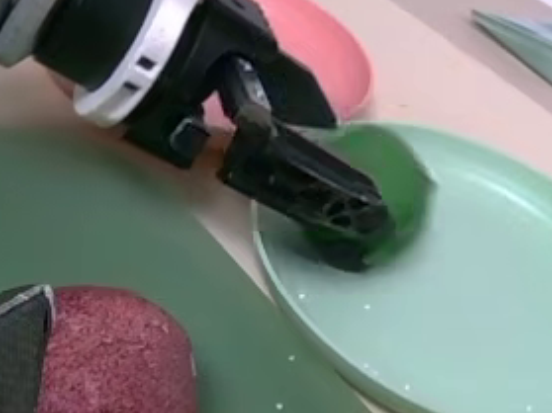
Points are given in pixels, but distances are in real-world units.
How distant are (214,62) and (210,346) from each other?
104mm

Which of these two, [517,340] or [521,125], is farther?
[521,125]

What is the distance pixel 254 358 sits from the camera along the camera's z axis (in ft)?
0.922

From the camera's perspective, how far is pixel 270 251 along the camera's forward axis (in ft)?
1.066

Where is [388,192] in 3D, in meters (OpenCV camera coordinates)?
(0.046, -0.005, 0.324)

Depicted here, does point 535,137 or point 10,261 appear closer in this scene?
point 10,261

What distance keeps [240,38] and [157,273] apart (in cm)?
9.4

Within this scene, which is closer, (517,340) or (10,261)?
(10,261)

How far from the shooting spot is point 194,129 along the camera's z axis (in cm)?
29.9

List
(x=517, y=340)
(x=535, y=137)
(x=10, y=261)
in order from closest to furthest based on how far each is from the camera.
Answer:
(x=10, y=261) → (x=517, y=340) → (x=535, y=137)

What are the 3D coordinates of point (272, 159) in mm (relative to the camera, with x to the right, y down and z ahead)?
(-1, -17, 285)

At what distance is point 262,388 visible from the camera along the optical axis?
0.272 meters

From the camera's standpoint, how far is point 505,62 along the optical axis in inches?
22.61

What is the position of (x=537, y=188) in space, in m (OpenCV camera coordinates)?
(0.133, -0.008, 0.405)

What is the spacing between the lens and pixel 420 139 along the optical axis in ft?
1.373

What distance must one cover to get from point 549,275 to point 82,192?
0.706 ft

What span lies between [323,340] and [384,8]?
36.9 centimetres

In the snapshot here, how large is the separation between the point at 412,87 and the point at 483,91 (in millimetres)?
58

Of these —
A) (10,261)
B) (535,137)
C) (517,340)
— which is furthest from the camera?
(535,137)

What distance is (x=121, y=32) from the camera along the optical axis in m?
0.269

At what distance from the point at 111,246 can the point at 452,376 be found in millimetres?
142

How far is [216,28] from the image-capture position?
28.3 centimetres

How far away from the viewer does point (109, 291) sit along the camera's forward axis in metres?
0.217
